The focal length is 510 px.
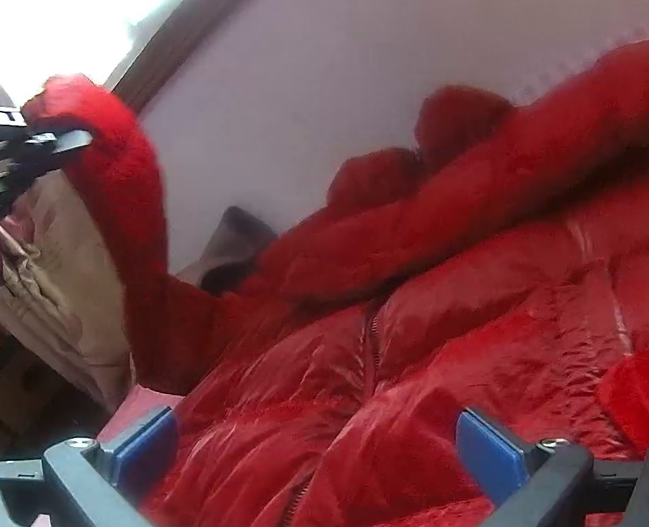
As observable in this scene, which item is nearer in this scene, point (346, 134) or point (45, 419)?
point (346, 134)

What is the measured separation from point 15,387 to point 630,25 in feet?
4.441

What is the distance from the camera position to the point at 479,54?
598 millimetres

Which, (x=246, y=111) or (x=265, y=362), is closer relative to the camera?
(x=265, y=362)

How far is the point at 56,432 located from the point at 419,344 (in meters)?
1.107

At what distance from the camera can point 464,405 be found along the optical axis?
18.6 cm

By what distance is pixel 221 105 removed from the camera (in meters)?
0.765

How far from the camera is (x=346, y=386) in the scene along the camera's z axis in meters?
0.306

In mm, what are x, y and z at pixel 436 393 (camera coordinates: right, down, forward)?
(44, 51, 199)

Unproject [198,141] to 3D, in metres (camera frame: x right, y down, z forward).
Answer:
(-0.203, -0.200, 0.815)

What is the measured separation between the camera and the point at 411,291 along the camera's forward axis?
1.046ft

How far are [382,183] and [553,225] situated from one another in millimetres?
286

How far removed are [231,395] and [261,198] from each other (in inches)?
19.51

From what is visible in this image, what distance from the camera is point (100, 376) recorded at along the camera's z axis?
929mm

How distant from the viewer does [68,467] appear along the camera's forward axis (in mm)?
75

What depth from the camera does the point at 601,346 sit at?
173 millimetres

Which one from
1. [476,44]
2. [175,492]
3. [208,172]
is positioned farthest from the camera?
[208,172]

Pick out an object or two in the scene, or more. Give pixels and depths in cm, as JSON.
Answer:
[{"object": "fuzzy sleeve cuff", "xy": [98, 136], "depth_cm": 36.8}, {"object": "red jacket", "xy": [497, 370], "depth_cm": 19.3}, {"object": "zip", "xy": [297, 501], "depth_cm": 22.4}]
